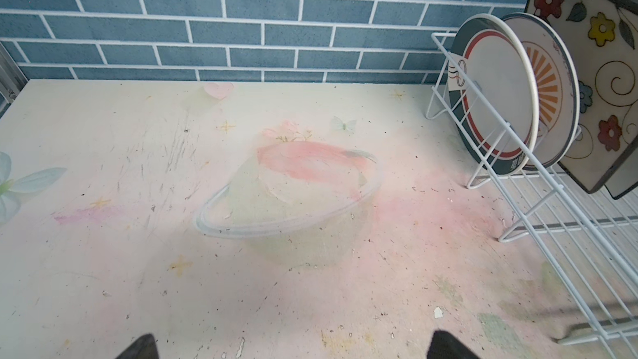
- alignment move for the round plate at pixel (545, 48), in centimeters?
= right by 27.1, then up by 7.1
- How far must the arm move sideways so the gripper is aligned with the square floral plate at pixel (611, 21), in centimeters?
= right by 32.3
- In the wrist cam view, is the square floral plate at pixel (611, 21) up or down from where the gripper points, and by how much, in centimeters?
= up by 9.5
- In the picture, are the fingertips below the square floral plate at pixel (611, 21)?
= yes
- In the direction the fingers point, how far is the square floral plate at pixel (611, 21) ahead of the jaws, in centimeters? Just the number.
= 25.7
